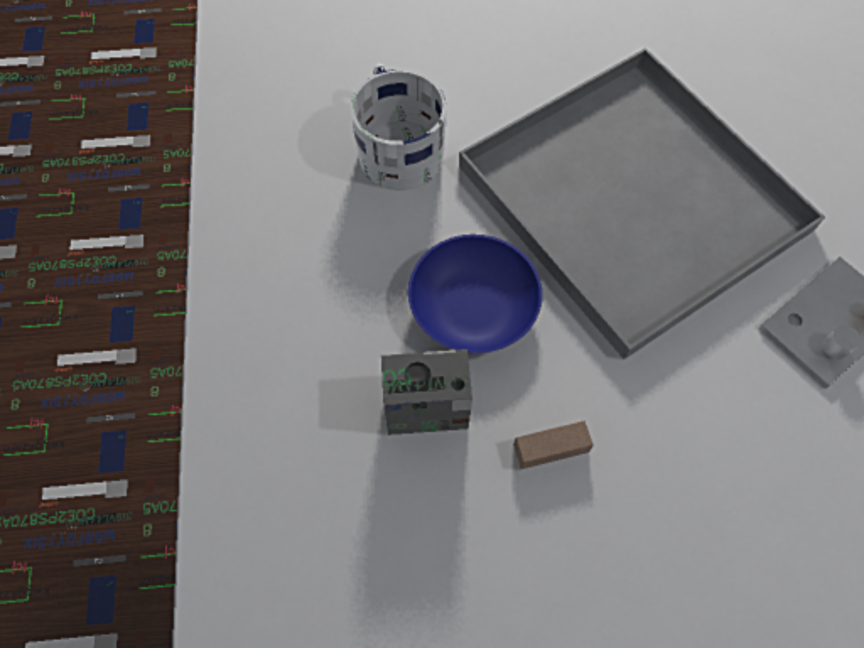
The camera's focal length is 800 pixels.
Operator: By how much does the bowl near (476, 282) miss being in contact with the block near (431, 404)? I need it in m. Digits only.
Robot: 0.018
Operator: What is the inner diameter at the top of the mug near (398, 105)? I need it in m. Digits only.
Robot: 0.086
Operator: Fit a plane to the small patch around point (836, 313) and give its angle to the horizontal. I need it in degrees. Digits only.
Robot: 0
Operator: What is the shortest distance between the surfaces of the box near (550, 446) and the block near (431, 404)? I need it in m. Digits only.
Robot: 0.042
